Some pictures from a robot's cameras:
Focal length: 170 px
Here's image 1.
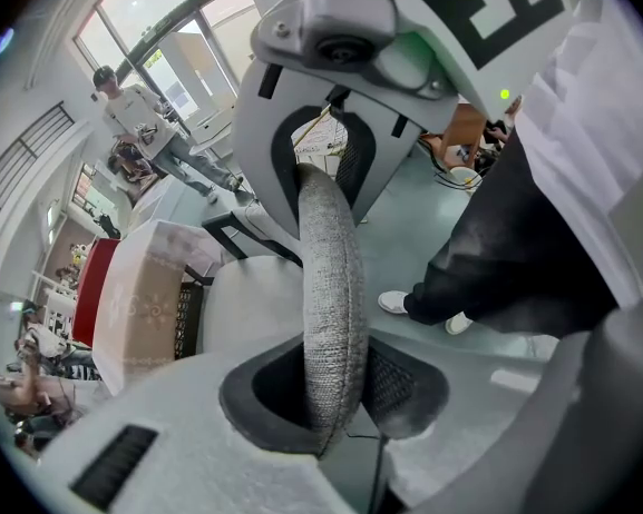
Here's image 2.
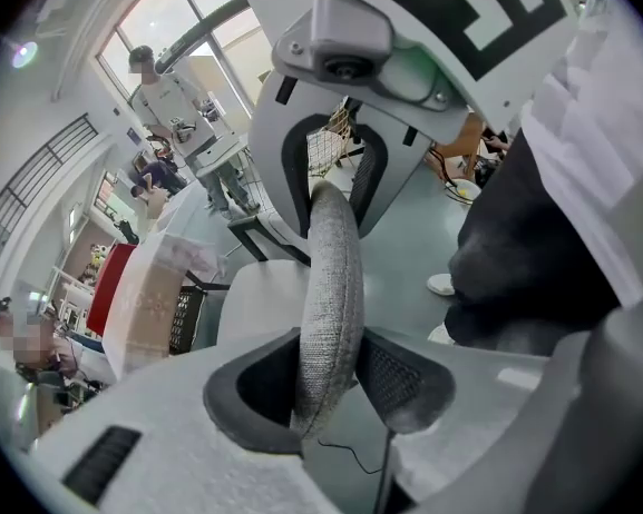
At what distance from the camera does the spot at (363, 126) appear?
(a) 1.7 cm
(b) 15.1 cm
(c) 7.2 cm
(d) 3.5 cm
c
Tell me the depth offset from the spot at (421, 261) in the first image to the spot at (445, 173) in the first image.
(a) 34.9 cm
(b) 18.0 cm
b
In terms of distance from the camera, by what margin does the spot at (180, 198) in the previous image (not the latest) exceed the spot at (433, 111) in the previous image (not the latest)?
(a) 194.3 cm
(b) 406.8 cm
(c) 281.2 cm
a
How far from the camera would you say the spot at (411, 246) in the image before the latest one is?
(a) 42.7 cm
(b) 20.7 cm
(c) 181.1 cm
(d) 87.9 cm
d
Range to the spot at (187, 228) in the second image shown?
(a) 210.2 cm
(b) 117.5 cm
a
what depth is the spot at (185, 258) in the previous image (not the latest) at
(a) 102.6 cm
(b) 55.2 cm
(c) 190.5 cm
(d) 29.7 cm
b
